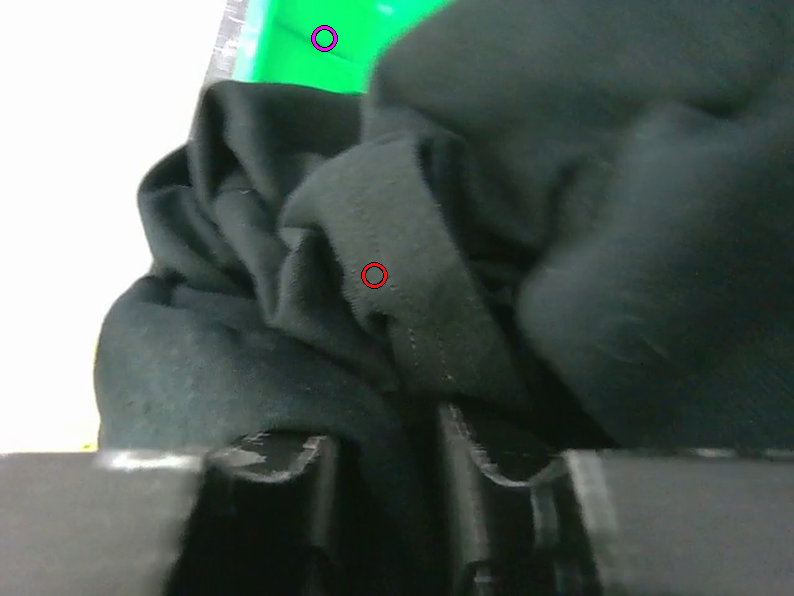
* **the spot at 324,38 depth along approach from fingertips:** 0.170 m
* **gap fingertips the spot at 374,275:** 0.052 m
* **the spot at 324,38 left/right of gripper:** left
